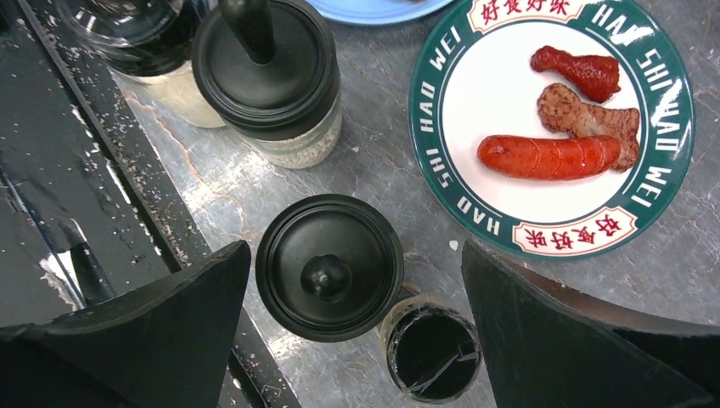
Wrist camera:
Estimate the black-lidded jar's real width, not how big it looks in the image. [centimeters] No need to be exact.

It's about 6 centimetres across.

depth from camera for the black-lidded jar
[centimeters] No need to be exact.

11 centimetres or so.

Tell me the distance between the camera and the red sausage. [centimeters] No need to be exact.

The depth is 24 centimetres.

How far are the green-rimmed plate at (x=509, y=127) and the black-lidded jar at (x=327, y=268) from each other? [centimeters] No need to be exact.

Approximately 21 centimetres.

